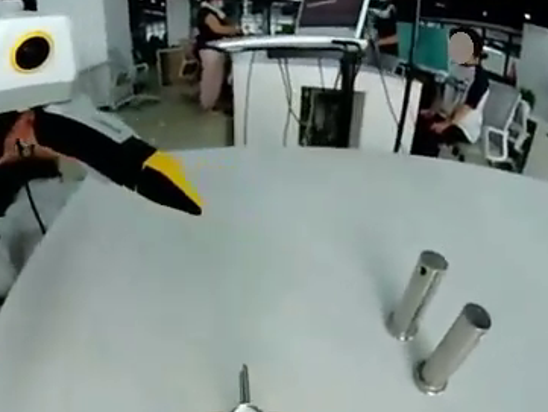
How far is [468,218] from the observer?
36.7cm

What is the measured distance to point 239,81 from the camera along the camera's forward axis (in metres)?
1.887

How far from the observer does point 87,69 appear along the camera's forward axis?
3.270 m

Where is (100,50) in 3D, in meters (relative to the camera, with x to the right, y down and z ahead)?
(-1.960, -2.014, 3.211)

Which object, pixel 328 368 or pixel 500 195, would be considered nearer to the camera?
pixel 328 368

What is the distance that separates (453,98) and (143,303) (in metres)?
2.358

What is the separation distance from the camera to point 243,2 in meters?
3.970

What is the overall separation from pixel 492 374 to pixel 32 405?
1.046ft

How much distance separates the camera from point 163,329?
196 mm

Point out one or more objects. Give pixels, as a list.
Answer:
- cotter pin [245,383]

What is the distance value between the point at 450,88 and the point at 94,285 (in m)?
2.421

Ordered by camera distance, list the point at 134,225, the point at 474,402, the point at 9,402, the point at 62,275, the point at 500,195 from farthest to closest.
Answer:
the point at 500,195 → the point at 134,225 → the point at 62,275 → the point at 474,402 → the point at 9,402

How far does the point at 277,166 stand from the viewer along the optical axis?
17.10 inches

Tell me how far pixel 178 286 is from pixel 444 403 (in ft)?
0.686

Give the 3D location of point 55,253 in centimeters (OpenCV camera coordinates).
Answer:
(-21.0, 3.7, 25.8)

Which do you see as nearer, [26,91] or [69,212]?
[26,91]

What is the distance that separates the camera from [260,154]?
1.546 feet

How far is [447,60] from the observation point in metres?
1.406
